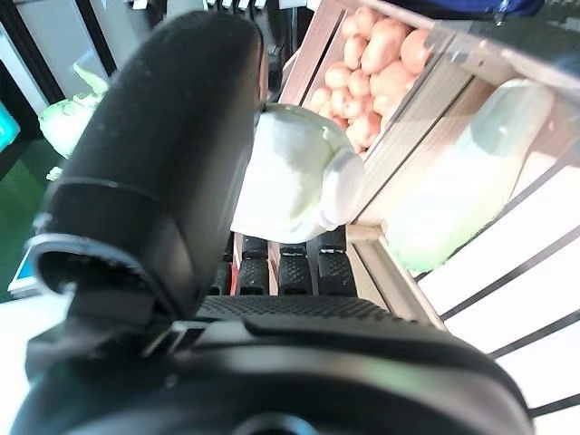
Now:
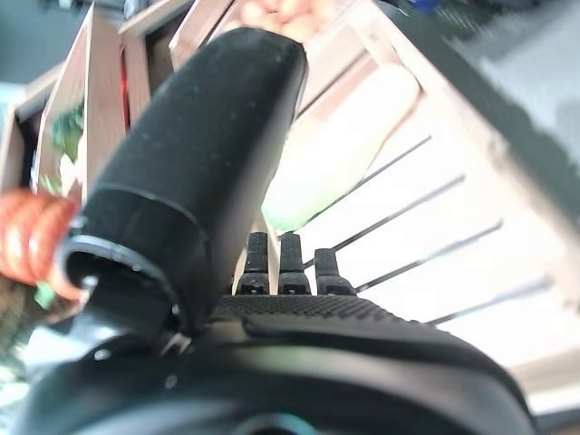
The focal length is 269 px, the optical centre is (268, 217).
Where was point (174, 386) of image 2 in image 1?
on the gripper
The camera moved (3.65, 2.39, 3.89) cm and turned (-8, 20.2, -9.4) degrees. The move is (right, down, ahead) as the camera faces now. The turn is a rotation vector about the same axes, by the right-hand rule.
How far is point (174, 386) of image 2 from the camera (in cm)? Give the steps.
In image 1: it moves with the camera, so can't triangulate
Depth by eye: about 4.5 cm
